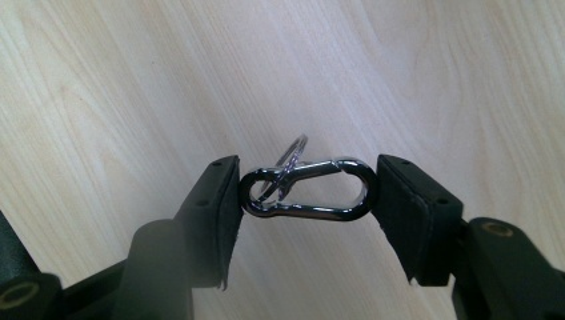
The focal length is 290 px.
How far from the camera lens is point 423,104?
15.3 centimetres

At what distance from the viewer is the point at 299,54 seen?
151 mm

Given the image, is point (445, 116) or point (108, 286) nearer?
point (108, 286)

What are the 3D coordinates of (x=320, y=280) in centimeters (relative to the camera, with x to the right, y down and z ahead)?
(2.2, 7.0, 16.8)

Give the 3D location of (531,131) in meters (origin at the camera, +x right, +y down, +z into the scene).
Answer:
(0.133, -0.015, 0.154)

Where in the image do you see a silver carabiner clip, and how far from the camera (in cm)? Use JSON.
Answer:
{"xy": [313, 214], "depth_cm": 9.7}

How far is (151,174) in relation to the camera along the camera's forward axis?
161 mm

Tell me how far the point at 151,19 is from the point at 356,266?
17.5cm

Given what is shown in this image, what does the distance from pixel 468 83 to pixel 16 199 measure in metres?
0.257

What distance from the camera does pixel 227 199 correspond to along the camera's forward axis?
0.269 feet

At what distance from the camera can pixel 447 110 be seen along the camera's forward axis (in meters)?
0.153

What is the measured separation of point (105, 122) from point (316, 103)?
11.5 centimetres

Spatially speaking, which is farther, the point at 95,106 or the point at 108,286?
the point at 95,106

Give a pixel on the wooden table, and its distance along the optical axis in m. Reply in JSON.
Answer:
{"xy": [432, 80], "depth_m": 0.151}

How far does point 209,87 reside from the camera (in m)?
0.154

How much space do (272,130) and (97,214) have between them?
0.111 m

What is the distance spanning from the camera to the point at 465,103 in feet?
0.500

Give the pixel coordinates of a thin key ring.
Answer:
[293,151]

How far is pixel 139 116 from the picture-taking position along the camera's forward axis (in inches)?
6.17
